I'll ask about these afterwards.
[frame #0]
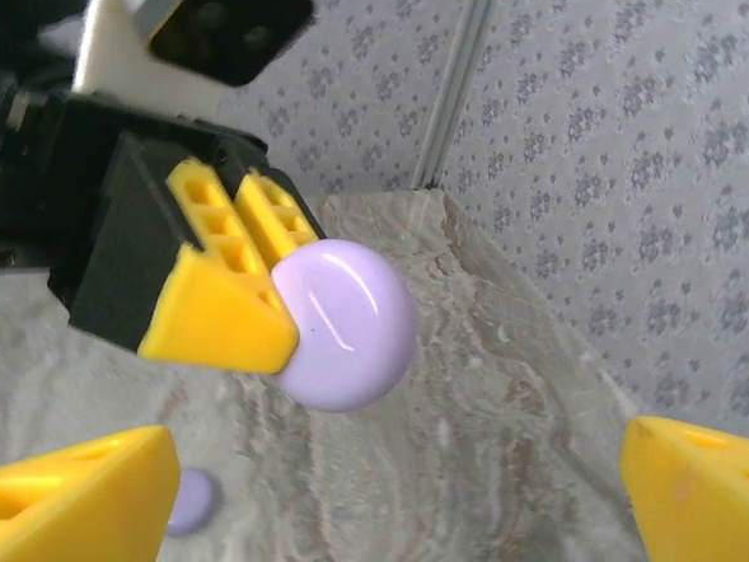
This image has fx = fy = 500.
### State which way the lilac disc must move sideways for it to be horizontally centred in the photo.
right

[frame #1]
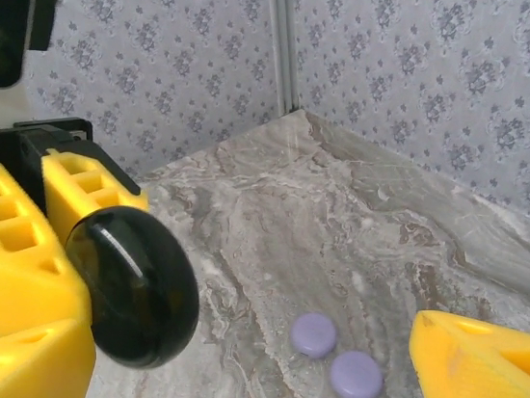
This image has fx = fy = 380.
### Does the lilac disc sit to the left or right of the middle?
right

